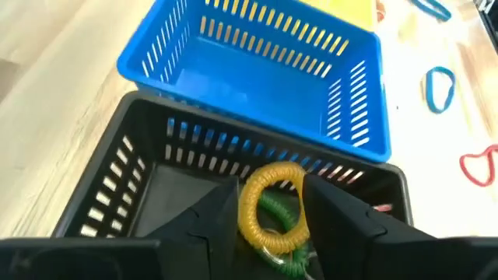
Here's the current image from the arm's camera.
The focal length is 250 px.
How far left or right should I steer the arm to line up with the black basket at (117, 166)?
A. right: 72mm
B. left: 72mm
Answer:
B. left: 72mm
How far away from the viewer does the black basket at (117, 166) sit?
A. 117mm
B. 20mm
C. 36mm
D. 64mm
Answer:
A. 117mm
